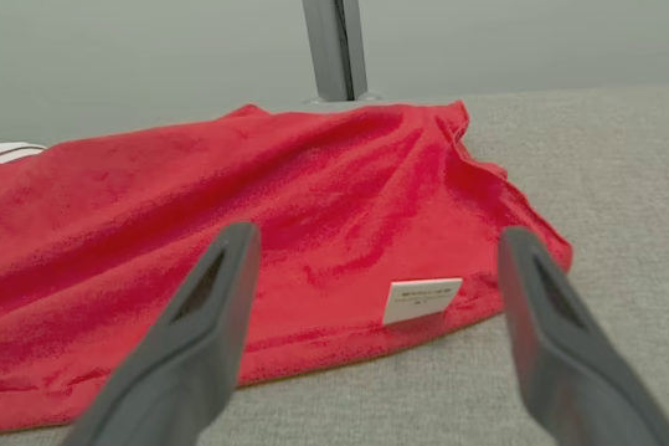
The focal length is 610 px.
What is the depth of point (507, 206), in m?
0.269
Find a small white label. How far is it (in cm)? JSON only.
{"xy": [418, 298], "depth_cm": 22.2}
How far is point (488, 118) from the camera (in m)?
0.404
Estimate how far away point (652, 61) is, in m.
0.691
